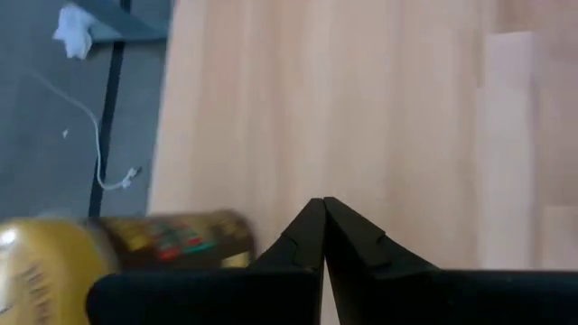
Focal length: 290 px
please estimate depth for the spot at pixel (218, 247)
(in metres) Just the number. 0.133
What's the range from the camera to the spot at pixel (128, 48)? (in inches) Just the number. 55.6
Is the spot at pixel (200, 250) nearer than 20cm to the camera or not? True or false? True.
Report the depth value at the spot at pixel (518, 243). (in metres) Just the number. 0.253
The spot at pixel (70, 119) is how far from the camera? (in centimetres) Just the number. 147.1
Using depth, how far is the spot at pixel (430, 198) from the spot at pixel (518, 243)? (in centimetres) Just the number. 17.7
